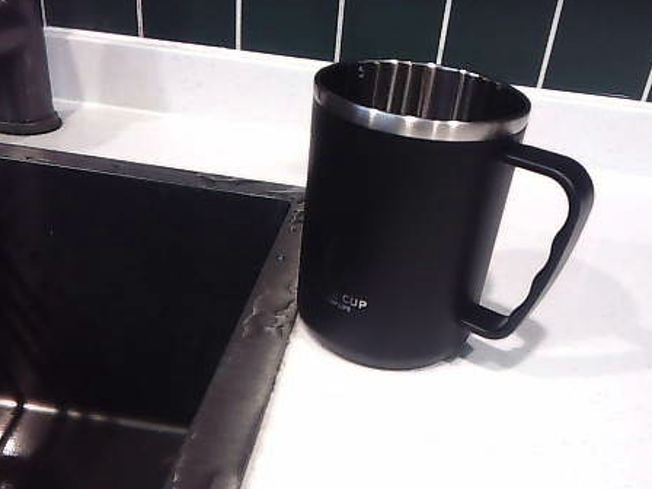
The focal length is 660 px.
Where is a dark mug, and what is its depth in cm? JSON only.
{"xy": [416, 152], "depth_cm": 23.0}
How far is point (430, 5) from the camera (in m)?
0.48
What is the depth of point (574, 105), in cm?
49.1
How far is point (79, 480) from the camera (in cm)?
47.0
